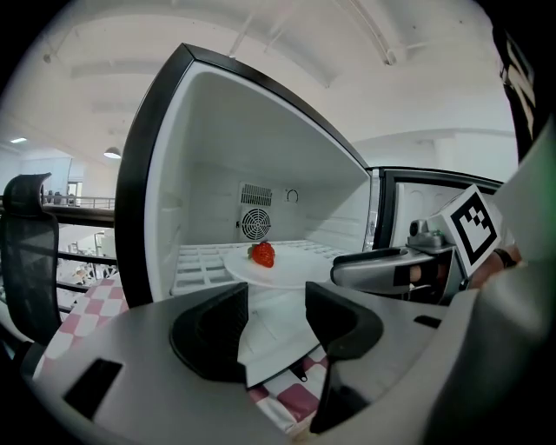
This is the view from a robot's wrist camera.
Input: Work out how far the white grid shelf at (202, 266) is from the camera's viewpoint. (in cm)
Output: 15.6
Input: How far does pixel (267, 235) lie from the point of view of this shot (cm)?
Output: 36.0
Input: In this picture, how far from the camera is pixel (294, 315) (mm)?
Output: 326
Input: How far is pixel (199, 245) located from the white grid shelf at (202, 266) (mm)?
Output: 100
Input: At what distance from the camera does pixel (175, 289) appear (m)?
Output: 0.096
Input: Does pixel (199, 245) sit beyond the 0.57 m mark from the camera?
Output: No.
